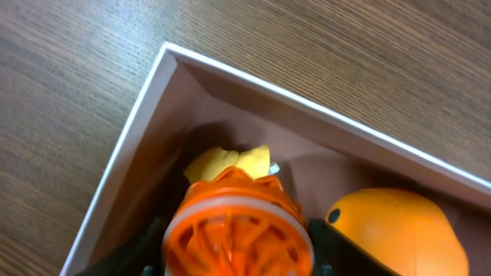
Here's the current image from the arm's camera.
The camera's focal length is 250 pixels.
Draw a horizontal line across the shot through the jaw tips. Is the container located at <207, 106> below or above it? above
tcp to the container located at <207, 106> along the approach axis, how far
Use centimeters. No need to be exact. 9 cm
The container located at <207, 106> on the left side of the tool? yep
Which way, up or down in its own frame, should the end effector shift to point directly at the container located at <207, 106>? up
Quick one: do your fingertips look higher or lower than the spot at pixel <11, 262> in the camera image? higher
